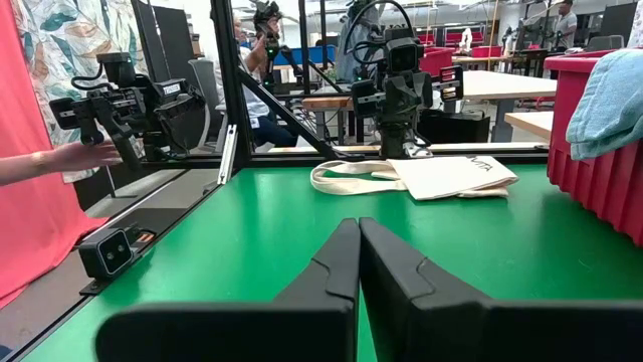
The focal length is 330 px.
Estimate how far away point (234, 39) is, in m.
0.722
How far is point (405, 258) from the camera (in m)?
0.073
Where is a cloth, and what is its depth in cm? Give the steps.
Position in the image: (606, 124)
Edges: (604, 55), (604, 153)
Apparent span = 153 − 55 = 98 px
Physical span ≈ 11.0 cm
Distance = focal length × physical span / apparent span = 330 × 11.0 / 98 = 37.0 cm
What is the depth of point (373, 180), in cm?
67.6
